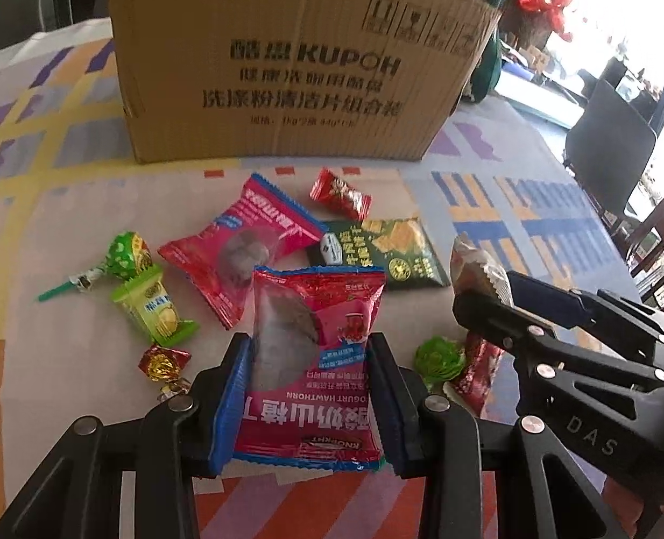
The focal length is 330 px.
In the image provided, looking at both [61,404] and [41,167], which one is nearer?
[61,404]

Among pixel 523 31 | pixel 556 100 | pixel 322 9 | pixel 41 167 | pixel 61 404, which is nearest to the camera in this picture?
pixel 61 404

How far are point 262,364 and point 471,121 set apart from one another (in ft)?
1.212

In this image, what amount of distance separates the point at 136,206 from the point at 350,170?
0.154 meters

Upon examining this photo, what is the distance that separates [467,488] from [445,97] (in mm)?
233

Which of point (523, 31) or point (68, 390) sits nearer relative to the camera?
point (68, 390)

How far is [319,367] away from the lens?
0.112 m

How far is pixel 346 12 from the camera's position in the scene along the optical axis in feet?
0.451

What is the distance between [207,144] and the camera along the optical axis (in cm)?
20.0

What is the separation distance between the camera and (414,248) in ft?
0.663

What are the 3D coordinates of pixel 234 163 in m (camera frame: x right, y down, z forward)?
(-0.068, -0.074, 0.216)

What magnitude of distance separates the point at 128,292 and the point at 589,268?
0.388 meters

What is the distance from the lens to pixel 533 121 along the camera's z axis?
2268 millimetres

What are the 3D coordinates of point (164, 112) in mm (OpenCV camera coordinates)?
(-101, -95, 166)

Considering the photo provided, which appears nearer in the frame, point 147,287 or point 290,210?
point 147,287

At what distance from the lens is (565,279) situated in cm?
24.6

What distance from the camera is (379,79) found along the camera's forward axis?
183mm

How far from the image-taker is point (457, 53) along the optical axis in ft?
0.560

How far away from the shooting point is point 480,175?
0.287 metres

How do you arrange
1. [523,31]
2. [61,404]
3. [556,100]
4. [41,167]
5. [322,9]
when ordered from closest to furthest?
[61,404]
[322,9]
[41,167]
[523,31]
[556,100]

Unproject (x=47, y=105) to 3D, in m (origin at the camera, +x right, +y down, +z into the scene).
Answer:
(-0.291, -0.169, 0.213)

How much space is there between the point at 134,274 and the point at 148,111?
10.1cm

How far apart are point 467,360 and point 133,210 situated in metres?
0.216
